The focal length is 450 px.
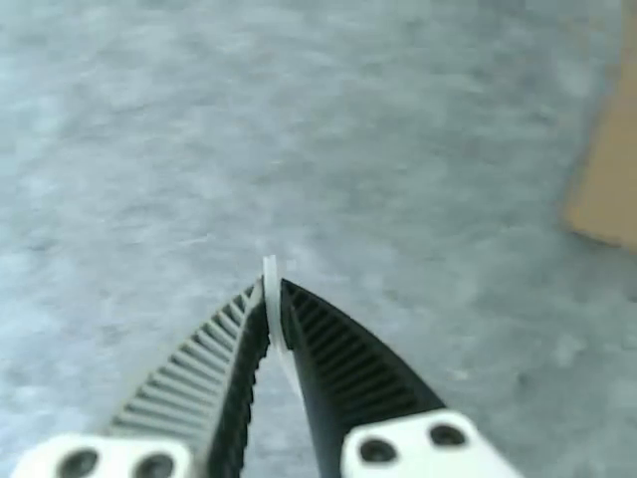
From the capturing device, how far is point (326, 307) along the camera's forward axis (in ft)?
0.38

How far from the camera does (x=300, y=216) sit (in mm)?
180

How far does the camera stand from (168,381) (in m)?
0.09

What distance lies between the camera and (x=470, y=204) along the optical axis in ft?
0.59

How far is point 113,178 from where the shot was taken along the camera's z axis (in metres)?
0.18

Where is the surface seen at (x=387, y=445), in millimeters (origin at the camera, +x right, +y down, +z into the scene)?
(12, 34, 74)

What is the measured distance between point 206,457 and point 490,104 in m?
0.16

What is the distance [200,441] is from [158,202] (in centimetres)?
12.3

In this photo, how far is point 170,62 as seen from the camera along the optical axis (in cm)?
18.0

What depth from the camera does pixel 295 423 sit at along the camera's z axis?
18.0cm

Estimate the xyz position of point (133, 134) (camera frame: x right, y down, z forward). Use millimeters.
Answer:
(-74, -43, 182)

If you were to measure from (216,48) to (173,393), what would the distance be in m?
0.14

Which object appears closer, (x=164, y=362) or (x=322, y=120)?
(x=164, y=362)

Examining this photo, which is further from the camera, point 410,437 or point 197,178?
point 197,178

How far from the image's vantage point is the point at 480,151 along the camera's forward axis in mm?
180

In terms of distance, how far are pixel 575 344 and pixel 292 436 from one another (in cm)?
11.8

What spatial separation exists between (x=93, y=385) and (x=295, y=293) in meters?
0.12

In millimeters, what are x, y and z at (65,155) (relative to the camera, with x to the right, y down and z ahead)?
(-101, -34, 181)

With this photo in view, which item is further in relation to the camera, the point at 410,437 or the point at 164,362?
the point at 164,362

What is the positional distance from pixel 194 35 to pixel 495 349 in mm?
171

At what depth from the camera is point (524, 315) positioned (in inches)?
6.91

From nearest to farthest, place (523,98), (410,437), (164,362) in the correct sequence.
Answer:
(410,437)
(164,362)
(523,98)

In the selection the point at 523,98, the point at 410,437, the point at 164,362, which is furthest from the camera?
the point at 523,98
